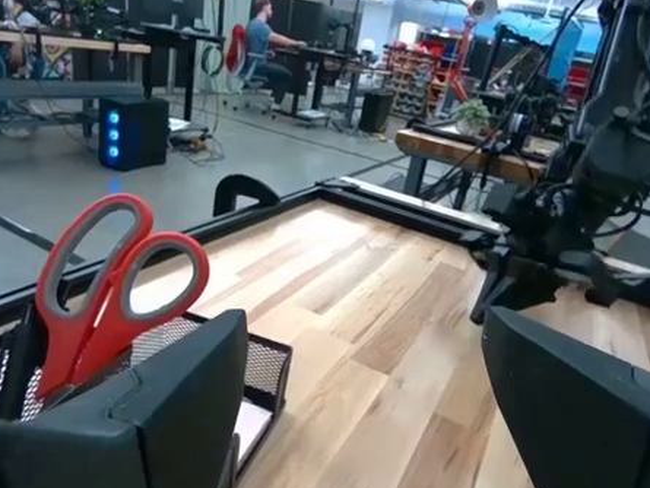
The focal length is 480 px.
**Question:** Before grasping the red-handled scissors seen at column 88, row 341, what lateral and vertical alignment move is needed (mm)?
**Answer:** Left by 124 mm, down by 60 mm.

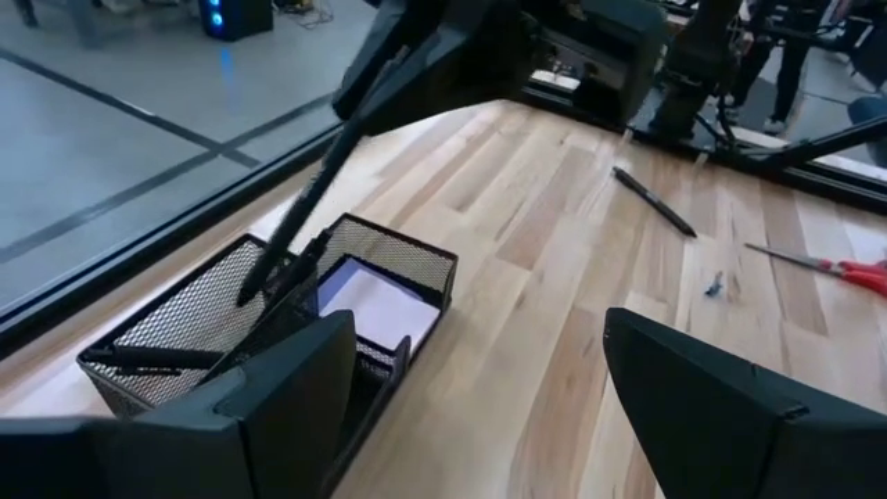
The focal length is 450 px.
**Question:** Before grasping the organizer seen at column 204, row 333, what lateral and vertical alignment move is needed (mm)?
**Answer:** Left by 142 mm, down by 69 mm.

